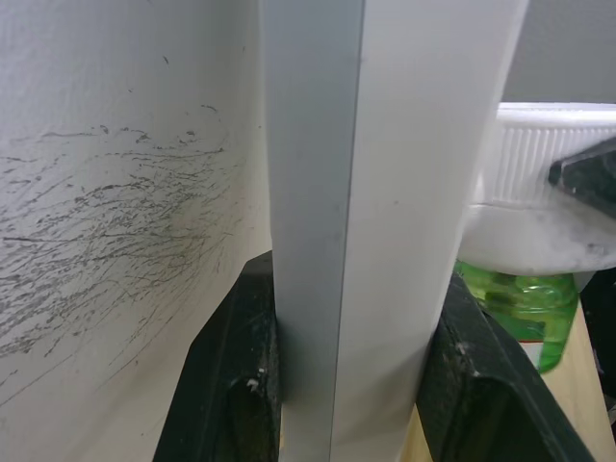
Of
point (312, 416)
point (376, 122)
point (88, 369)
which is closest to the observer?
point (376, 122)

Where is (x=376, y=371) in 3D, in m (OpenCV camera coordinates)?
(0.012, 0.024, 0.066)

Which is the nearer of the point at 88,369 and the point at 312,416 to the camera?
the point at 312,416

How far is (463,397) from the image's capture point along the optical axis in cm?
5.7

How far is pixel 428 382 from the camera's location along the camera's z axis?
67 millimetres

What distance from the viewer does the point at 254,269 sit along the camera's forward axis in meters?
0.076

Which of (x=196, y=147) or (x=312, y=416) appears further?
(x=196, y=147)

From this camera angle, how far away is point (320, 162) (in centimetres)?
5.2

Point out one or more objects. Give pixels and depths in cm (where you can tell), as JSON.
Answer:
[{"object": "translucent green liquid bottle", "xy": [515, 312]}, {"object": "scuffed white wall", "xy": [107, 221], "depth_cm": 10.4}]

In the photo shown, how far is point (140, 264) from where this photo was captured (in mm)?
124

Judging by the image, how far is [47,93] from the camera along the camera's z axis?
78 millimetres

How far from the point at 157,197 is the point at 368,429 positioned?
9.2 centimetres

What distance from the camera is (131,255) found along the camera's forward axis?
11.8 centimetres

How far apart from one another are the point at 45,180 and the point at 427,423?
93 mm

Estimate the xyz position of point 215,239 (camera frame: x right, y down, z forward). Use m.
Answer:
(-0.041, 0.004, 0.165)

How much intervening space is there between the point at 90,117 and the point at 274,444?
0.082m

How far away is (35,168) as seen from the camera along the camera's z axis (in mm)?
80

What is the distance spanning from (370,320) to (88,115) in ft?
0.261
